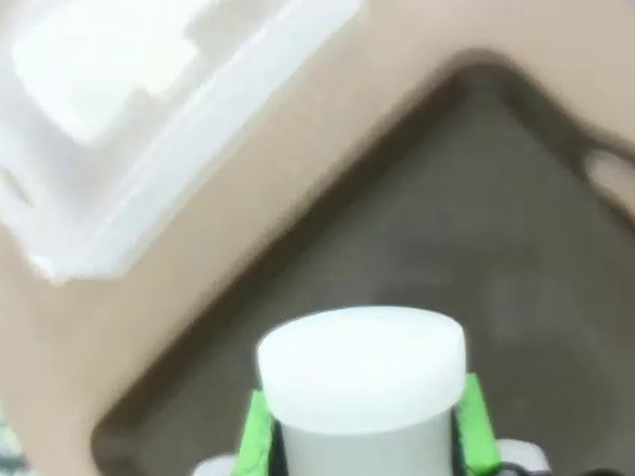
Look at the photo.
In this image, the depth of pixel [539, 49] is roughly 33.2 cm.
Of pixel [403, 210] and pixel [310, 454], the lower depth value goes to pixel [310, 454].
Seen from the camera, pixel [371, 278] lies at a depth of 33.2 cm.
Judging by eye, pixel [623, 375] is 28.2 cm from the camera.
Looking through the camera, pixel [265, 213] is about 36.0 cm away.
From where the picture was taken, pixel [457, 133] is about 32.9 cm away.
